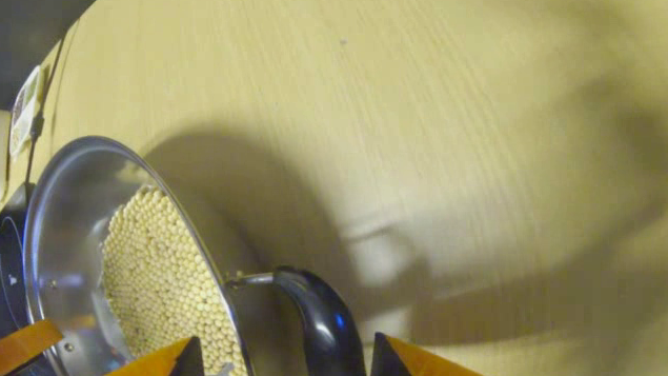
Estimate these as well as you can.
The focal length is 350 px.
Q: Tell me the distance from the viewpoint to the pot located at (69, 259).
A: Roughly 24.0 cm
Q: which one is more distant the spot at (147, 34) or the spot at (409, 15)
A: The spot at (147, 34)
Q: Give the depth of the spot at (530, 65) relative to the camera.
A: Roughly 14.8 cm
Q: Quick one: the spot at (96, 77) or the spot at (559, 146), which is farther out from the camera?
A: The spot at (96, 77)
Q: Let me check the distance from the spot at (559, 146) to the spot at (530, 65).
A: Roughly 5.1 cm
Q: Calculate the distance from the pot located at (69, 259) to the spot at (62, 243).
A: Roughly 2.1 cm
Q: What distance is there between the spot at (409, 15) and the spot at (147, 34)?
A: Roughly 26.8 cm
